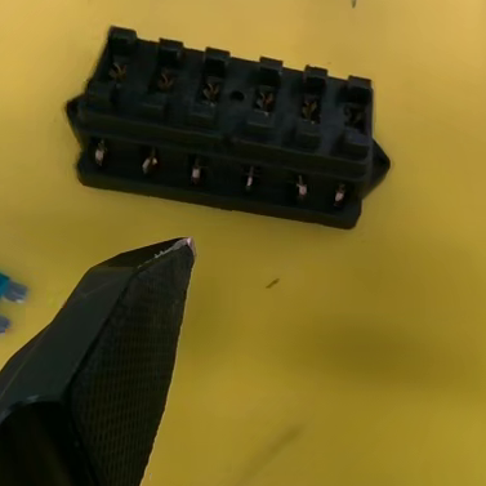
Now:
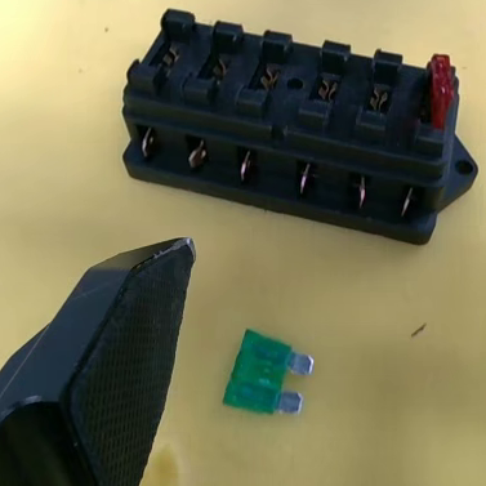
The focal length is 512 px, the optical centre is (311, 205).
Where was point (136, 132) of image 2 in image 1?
[87, 142]
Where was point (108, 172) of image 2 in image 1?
[59, 178]
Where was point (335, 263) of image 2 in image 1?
[276, 249]
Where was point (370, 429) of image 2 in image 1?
[316, 383]
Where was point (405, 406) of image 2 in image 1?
[343, 362]
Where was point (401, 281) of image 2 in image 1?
[333, 261]
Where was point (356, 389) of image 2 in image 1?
[302, 352]
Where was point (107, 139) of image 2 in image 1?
[54, 147]
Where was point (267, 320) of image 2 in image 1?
[222, 302]
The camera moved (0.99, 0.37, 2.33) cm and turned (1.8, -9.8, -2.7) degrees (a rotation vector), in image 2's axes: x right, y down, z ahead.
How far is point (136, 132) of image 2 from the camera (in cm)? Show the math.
Match in image 1: (87, 142)
Lens distortion: small
Corrected for the turn = (87, 142) rotated by (-1.8, 9.8, 2.7) degrees = (188, 154)
Disparity in x = 188 - 136 = 52 px
Pixels from centre = 188 - 311 = -123 px
Depth = (focal length * move right - pixels from centre * move ahead) / disparity = (512 * 0.99 - (-123) * 2.33) / 52 = (506.88 - (-286.59)) / 52 = 793.47 / 52 = 15.3 cm
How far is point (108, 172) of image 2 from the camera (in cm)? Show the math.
Match in image 1: (59, 178)
Lens distortion: small
Corrected for the turn = (59, 178) rotated by (-1.8, 9.8, 2.7) degrees = (162, 186)
Disparity in x = 162 - 108 = 54 px
Pixels from centre = 162 - 311 = -149 px
Depth = (focal length * move right - pixels from centre * move ahead) / disparity = (512 * 0.99 - (-149) * 2.33) / 54 = (506.88 - (-347.17)) / 54 = 854.05 / 54 = 15.8 cm
